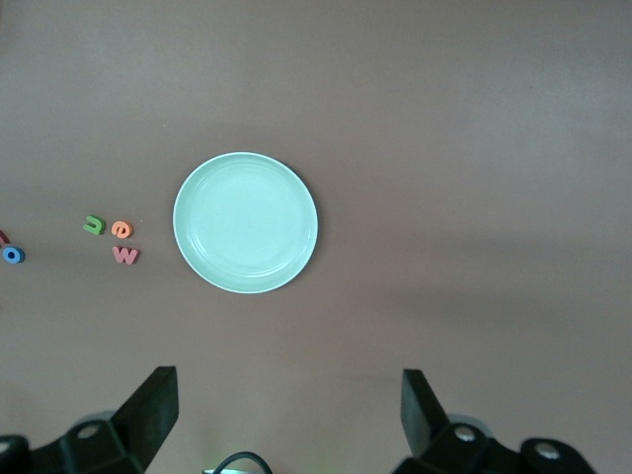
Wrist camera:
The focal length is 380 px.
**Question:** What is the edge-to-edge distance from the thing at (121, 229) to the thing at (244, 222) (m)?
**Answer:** 0.07

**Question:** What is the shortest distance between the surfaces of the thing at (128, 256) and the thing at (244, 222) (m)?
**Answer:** 0.07

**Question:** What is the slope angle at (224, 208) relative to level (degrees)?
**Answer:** 2

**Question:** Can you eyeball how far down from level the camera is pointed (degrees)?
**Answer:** 76

